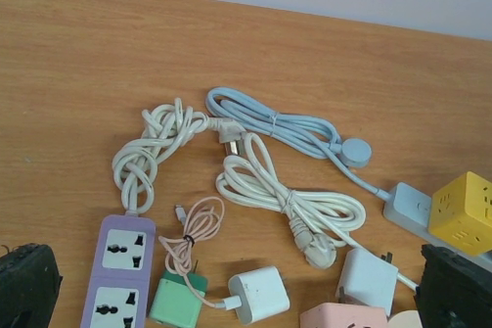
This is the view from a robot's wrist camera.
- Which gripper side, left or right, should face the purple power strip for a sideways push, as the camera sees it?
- Left.
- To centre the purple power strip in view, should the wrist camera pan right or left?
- Left.
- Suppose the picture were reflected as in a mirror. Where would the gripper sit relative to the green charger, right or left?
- Left.
